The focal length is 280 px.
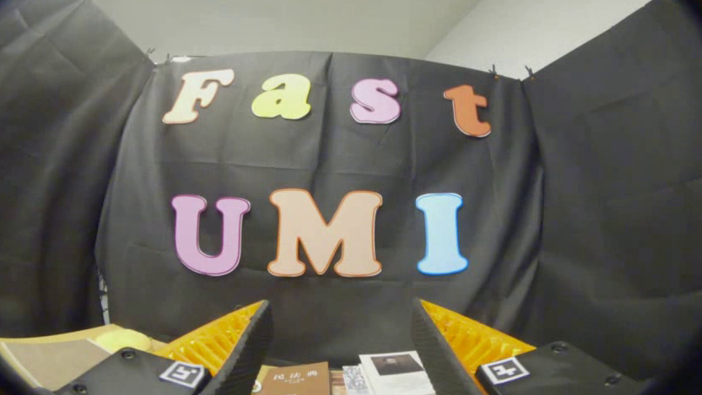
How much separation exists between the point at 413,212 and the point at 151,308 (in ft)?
3.480

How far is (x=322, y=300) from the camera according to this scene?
83.7cm

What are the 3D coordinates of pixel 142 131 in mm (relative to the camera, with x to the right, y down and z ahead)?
(-924, -337, 939)

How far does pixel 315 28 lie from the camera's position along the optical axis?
222.9cm

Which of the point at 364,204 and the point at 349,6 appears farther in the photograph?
the point at 349,6

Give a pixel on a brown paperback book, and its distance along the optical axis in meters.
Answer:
(294,392), 0.445 meters

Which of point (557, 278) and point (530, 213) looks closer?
point (557, 278)

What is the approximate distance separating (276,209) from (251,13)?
2313 mm

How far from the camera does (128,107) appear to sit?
0.940 m

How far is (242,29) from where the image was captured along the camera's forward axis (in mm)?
2047

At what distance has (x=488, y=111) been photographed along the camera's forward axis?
104.9 cm

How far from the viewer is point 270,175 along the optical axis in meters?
0.941

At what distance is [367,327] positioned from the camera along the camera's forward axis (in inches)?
32.00

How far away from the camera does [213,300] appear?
0.808 m

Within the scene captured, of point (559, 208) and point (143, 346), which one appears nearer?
point (143, 346)

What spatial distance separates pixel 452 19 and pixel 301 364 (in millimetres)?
3212

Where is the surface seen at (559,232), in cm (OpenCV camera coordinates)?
(75.8, 14.6, 79.0)

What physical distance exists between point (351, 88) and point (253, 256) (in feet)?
2.733
